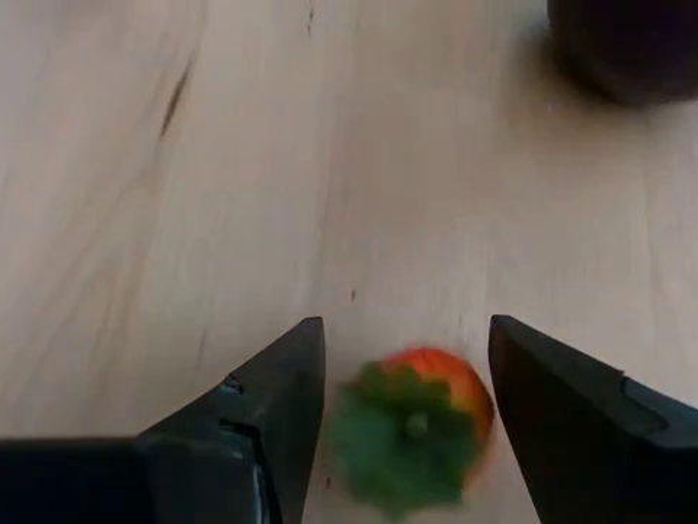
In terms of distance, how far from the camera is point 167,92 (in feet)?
0.480

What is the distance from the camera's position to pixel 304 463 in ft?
0.279

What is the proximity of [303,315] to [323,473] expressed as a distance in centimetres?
4.0

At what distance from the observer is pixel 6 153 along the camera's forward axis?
0.139 meters

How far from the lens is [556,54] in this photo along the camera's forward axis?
153mm

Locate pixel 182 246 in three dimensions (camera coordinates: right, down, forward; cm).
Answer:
(-4.6, -0.4, 13.1)

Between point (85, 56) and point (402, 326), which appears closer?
point (402, 326)

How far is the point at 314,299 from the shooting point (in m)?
0.127

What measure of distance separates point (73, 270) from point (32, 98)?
0.059m

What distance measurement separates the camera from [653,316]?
0.127m

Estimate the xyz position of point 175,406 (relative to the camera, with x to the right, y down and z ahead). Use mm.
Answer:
(-44, 36, 119)

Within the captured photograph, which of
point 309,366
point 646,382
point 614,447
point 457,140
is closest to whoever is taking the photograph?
point 614,447

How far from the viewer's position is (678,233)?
13.5 centimetres

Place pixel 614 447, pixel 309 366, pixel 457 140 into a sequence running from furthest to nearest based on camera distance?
pixel 457 140, pixel 309 366, pixel 614 447

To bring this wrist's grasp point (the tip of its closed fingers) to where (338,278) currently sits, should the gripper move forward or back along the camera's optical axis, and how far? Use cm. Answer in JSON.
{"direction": "forward", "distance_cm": 2.0}

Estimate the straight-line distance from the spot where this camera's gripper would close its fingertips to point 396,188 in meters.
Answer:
0.049

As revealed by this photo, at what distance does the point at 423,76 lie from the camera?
0.490ft

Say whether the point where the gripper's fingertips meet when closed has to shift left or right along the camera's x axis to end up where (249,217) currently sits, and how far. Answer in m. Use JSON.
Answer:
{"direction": "left", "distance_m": 0.040}

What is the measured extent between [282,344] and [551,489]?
5.3 cm

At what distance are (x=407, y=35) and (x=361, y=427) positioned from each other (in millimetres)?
123

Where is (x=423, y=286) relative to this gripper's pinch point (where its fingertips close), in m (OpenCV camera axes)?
(0.009, -0.012, 0.020)

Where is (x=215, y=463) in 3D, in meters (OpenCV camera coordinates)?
(-0.013, 0.020, 0.047)

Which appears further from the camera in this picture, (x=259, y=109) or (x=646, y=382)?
(x=259, y=109)

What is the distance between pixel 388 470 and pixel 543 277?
6.9cm

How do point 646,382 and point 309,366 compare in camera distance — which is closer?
point 309,366

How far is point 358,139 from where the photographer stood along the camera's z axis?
0.142m

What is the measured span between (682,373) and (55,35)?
211mm
